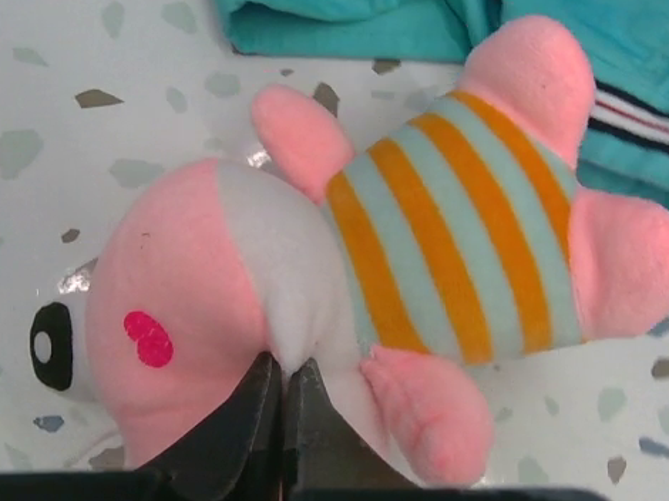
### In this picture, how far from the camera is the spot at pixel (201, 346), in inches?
Looks like 5.6 in.

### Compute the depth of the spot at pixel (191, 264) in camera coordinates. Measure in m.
The depth is 0.140 m.

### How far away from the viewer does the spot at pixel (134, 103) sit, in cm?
About 22.8 cm.

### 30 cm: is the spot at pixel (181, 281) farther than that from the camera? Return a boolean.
false

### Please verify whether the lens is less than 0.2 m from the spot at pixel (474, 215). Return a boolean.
true

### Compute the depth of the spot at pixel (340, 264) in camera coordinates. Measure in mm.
About 157 mm from the camera.

